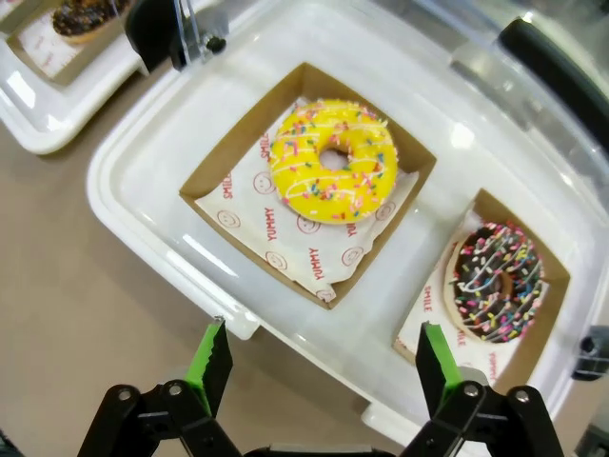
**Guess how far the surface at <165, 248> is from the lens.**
About 22.3 centimetres

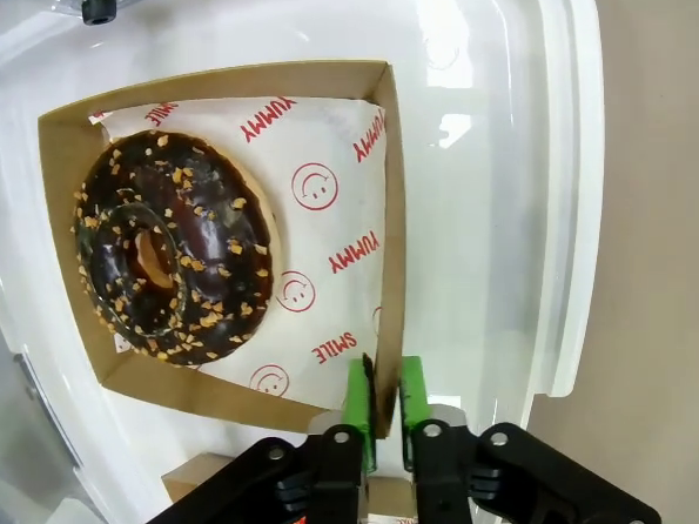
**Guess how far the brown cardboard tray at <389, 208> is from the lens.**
About 13.4 centimetres

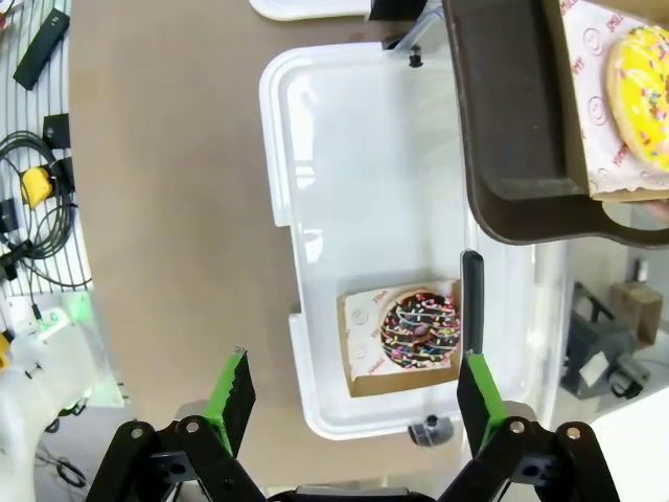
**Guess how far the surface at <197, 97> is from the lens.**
About 36.8 centimetres

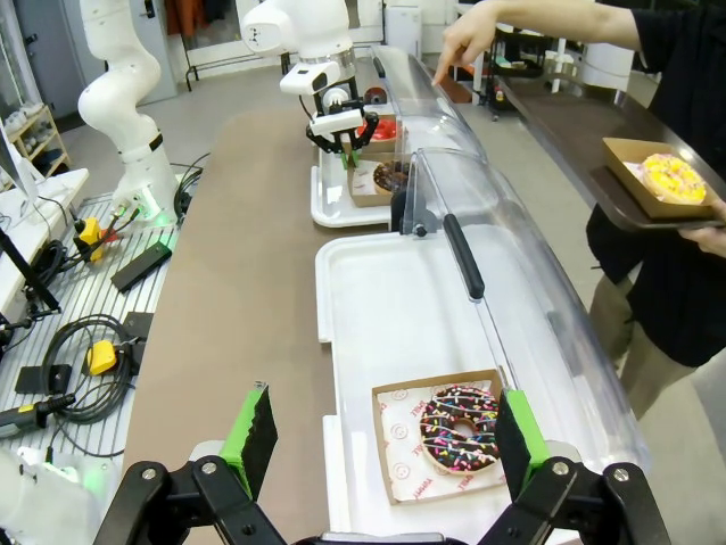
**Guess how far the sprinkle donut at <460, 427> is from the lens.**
About 38.7 centimetres

